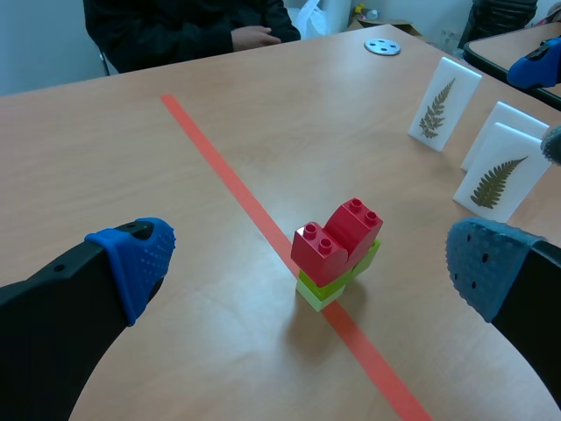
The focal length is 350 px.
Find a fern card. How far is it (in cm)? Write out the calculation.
Position in the image: (452, 85)
Endpoints: (424, 143), (462, 67)
Size in pixels = √((462 - 424)² + (143 - 67)²) = 85 px
True size ≈ 11.0 cm
Depth = focal length × true size / size in pixels = 350 × 11.0 / 85 = 45.3 cm
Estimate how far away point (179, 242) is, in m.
0.35
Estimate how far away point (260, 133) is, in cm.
48.1
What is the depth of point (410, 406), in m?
0.27
